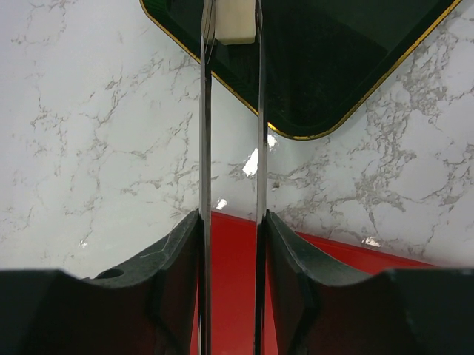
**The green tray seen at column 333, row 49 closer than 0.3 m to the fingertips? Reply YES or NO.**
YES

